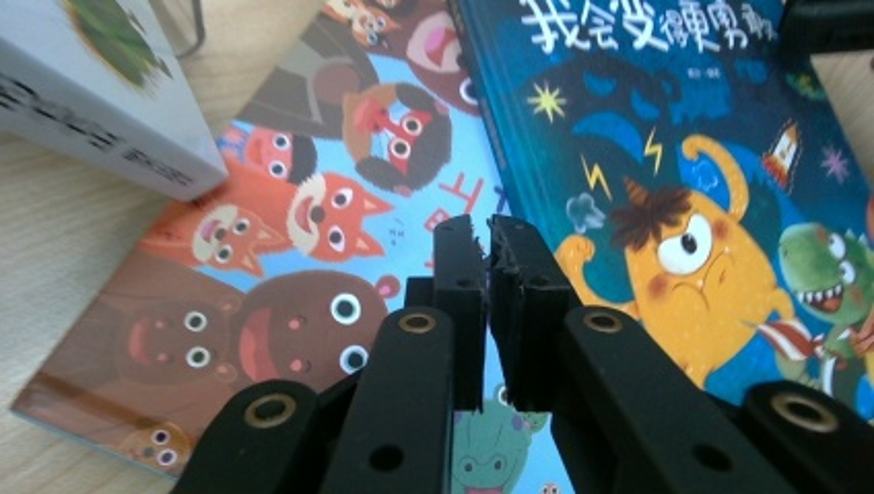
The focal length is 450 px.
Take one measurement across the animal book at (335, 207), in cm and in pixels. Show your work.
Real span ≈ 17.0 cm
Edge pixels: (134, 460), (459, 53)
Span in pixels = sqrt((459 - 134)^2 + (460 - 53)^2) = 521 px
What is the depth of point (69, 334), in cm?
11.4
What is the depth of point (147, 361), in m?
0.12
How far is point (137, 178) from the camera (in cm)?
10.9
